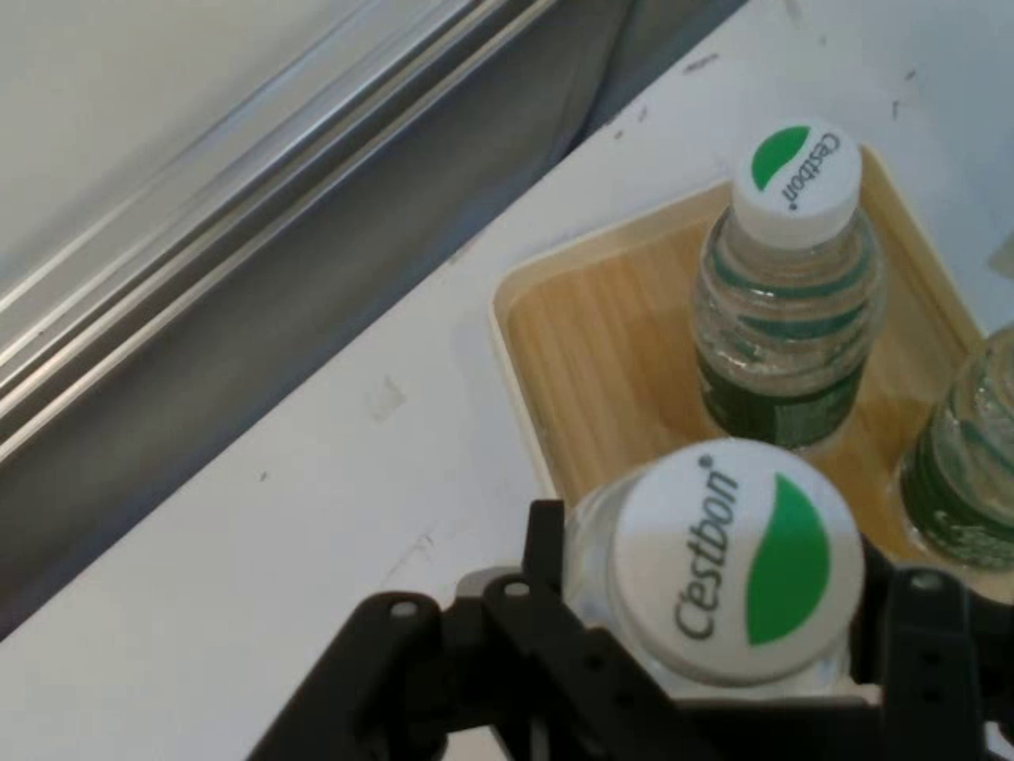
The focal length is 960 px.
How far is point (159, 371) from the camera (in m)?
0.62
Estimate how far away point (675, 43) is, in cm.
79.4
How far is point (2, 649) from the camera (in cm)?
47.5
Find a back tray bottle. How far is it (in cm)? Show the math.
Pixel: (789, 303)
Edge pixels: (700, 266), (884, 300)
Size in pixels = √((884 − 700)² + (300 − 266)²) = 187 px
Physical size ≈ 5.5 cm
Distance = focal length × physical size ÷ size in pixels = 960 × 5.5 ÷ 187 = 28.2 cm
